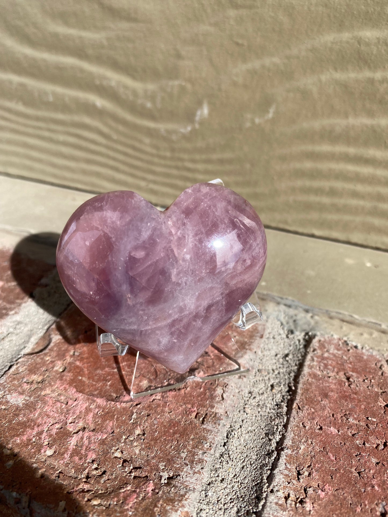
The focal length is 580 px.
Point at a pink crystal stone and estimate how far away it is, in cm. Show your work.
Position in the image: (164, 268)
Endpoints: (60, 274), (265, 262)
Span in the image = sqrt((265 - 60)^2 + (274 - 262)^2) = 205 px
Actual span ≈ 6.2 cm
Depth = focal length * actual span / span in the image = 580 * 6.2 / 205 = 17.5 cm
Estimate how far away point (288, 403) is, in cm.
18.9
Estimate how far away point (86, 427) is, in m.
0.181
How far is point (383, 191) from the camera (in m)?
0.246
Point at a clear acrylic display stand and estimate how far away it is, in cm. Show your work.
Position in the image: (201, 368)
Endpoints: (120, 375), (261, 319)
Span in the image = sqrt((261 - 120)^2 + (375 - 319)^2) = 152 px
Actual span ≈ 5.3 cm
Depth = focal length * actual span / span in the image = 580 * 5.3 / 152 = 20.2 cm
